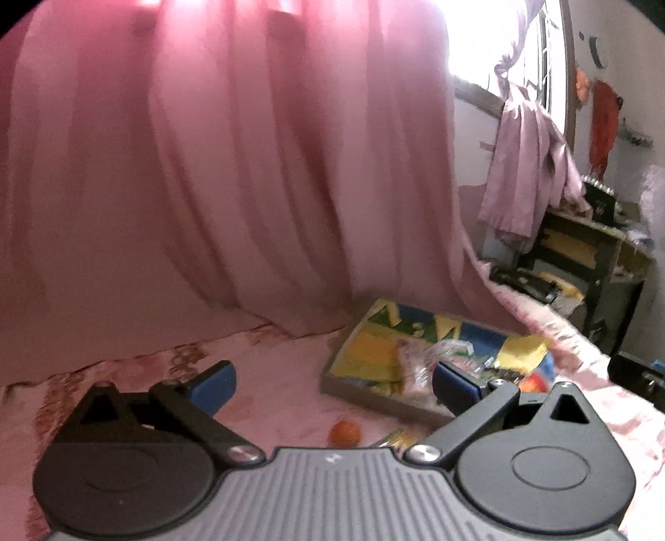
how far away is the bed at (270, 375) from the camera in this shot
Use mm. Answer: 406
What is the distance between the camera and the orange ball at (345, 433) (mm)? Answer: 310
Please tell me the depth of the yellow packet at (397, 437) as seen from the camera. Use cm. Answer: 33.0
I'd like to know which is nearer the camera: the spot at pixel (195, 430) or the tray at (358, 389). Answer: spot at pixel (195, 430)
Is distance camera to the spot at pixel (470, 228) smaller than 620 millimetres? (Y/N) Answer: N
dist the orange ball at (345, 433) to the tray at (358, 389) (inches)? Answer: 2.8
